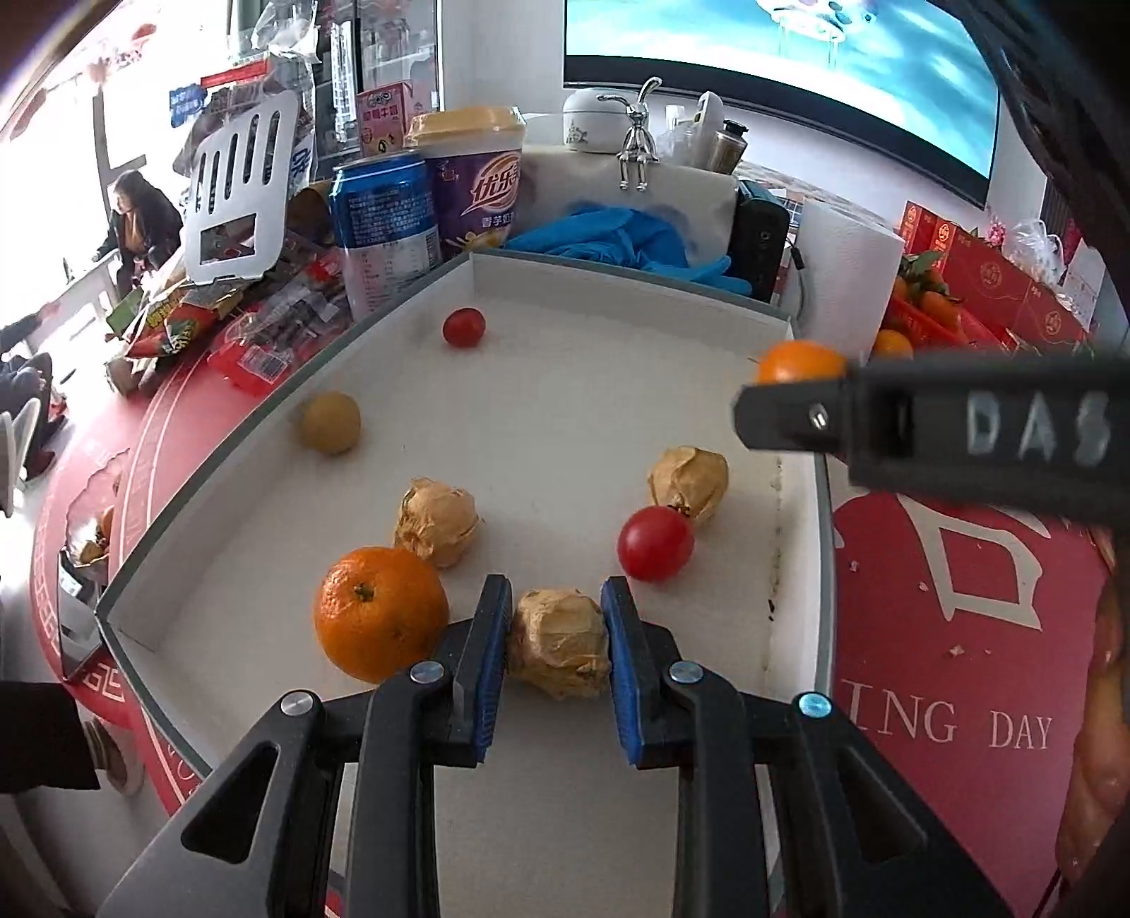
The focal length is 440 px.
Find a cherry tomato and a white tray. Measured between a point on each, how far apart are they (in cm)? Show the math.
Cherry tomato: at (657, 537), depth ≈ 12.2 cm
White tray: at (594, 371), depth ≈ 21.3 cm
Gap in the image plane ≈ 7.2 cm
Depth gap = 21.3 − 12.2 = 9.1 cm
Total distance = √(gap in the image plane² + depth gap²) = √(7.2² + 9.1²) = 11.6 cm
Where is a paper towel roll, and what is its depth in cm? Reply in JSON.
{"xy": [849, 253], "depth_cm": 19.5}
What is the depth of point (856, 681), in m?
0.109
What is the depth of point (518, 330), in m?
0.239
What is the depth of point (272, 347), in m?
0.216
